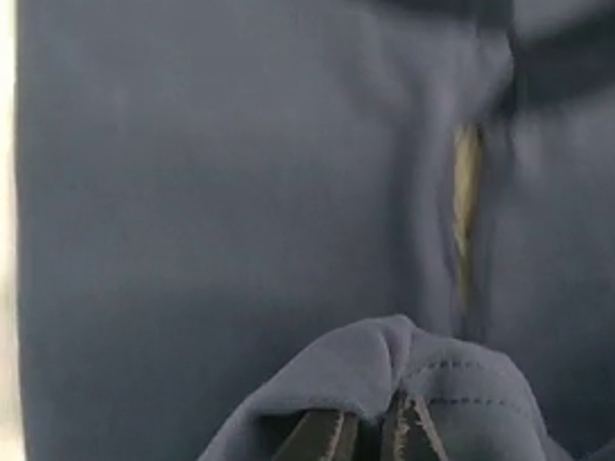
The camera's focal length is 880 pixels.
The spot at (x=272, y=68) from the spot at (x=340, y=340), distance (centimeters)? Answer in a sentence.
A straight line from the spot at (x=272, y=68) to the spot at (x=340, y=340) would be 9.5 cm long.
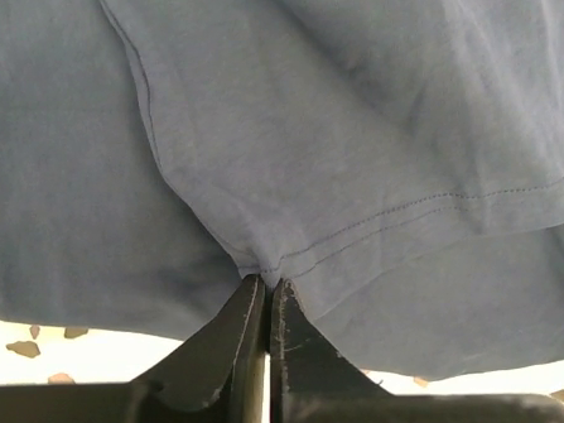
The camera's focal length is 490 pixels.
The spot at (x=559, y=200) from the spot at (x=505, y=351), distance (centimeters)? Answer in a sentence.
A straight line from the spot at (x=559, y=200) to the spot at (x=505, y=351) would be 8.6 cm long.
